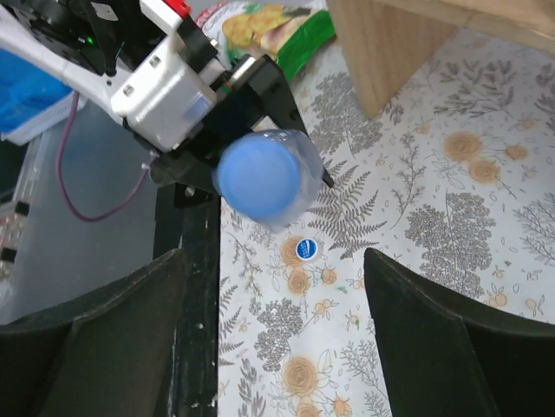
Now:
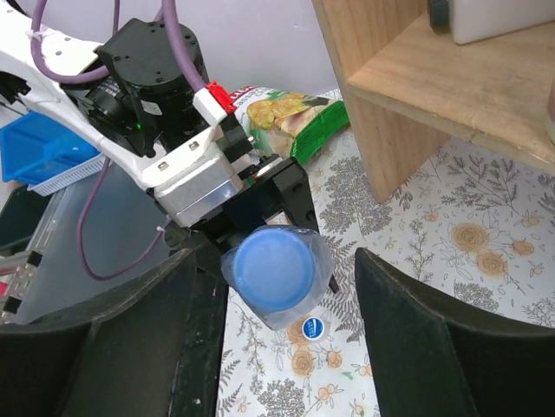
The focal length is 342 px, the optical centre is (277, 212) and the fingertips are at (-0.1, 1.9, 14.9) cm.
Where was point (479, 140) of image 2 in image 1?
[475, 23]
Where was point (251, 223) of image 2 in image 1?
[237, 133]
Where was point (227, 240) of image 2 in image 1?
[216, 154]
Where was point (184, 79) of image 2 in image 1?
out of view
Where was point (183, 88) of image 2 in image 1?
out of view
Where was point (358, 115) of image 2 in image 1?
[343, 16]
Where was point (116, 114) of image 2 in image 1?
[62, 22]
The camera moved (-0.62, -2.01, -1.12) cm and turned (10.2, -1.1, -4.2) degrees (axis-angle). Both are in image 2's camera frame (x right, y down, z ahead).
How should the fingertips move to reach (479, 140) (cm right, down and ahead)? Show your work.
Same point in image 1: (475, 23)
Lens distortion: small
Without the rotation = (475, 23) rotated by (-10.2, 1.1, 4.2) degrees = (479, 108)
Disparity in y = 108 − 140 = -32 px
Pixels from centre = 108 − 212 = -104 px
Depth = (focal length × move down − pixels from centre × move ahead) ÷ disparity = (342 × (-2.01) − (-104) × (-1.12)) ÷ (-32) = (-687.42 − 116.48) ÷ (-32) = -803.9 ÷ (-32) = 25.1 cm
Right of the camera ≈ 15.0 cm
Down from the camera ≈ -5.3 cm
Offset = (right, down, depth) − fingertips = (15.0, -5.3, 25.1) − (-0.1, 1.9, 14.9) = (15.1, -7.2, 10.2) cm
Between the fingers? no
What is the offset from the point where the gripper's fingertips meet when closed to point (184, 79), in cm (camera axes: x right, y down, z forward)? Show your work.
Same point in image 1: out of view, so can't triangulate
Estimated depth ≈ 21.6 cm
Right of the camera = (x − centre x) × depth ÷ focal length = (184 − 277) × 21.6 ÷ 342 = -5.9 cm
Down from the camera = (y − centre y) × depth ÷ focal length = (79 − 212) × 21.6 ÷ 342 = -8.4 cm
Offset = (right, down, depth) − fingertips = (-5.9, -8.4, 21.6) − (-0.1, 1.9, 14.9) = (-5.8, -10.3, 6.7) cm
Between the fingers? no
